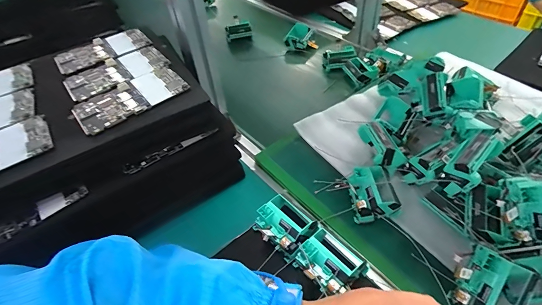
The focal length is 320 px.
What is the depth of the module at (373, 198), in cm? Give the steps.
Endpoints: (361, 166), (371, 222)
True span ~ 7.9 cm
Apparent span = sqrt((371 - 361)**2 + (222 - 166)**2) = 57 px
Distance from the camera = focal length * true span / apparent span = 320 * 7.9 / 57 = 44.4 cm
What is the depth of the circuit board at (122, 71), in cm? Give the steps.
Endpoints: (67, 92), (160, 53)
True span ~ 13.6 cm
Apparent span = sqrt((160 - 67)**2 + (92 - 53)**2) = 101 px
Distance from the camera = focal length * true span / apparent span = 320 * 13.6 / 101 = 43.1 cm
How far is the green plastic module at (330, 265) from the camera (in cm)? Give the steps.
Endpoints: (300, 244), (346, 290)
True span ~ 7.7 cm
Apparent span = sqrt((346 - 300)**2 + (290 - 244)**2) = 65 px
Distance from the camera = focal length * true span / apparent span = 320 * 7.7 / 65 = 37.9 cm
